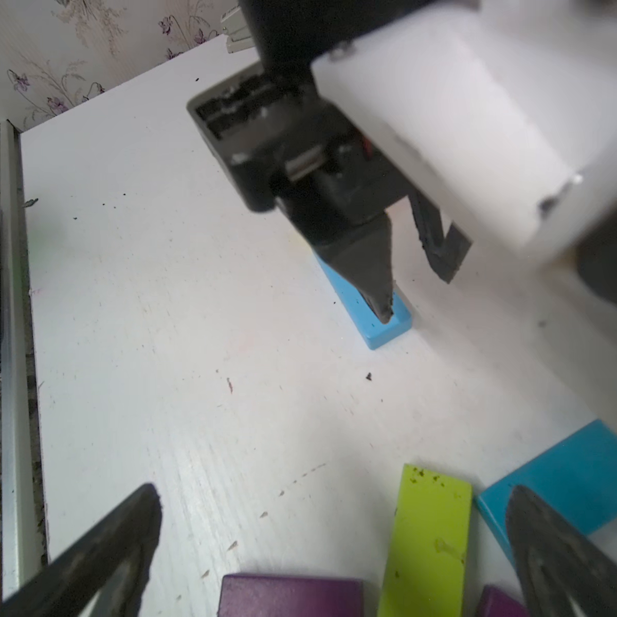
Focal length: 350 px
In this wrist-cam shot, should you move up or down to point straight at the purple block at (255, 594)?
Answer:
Down, in its own frame.
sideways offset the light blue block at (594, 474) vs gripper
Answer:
From here, 11 centimetres to the right.
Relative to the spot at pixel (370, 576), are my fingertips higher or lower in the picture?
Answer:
The fingertips are higher in the picture.
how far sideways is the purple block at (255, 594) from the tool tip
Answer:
3 centimetres to the left, approximately.
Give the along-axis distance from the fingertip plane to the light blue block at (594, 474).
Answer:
Something like 4 centimetres.
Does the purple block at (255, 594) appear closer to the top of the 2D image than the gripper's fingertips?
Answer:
No.
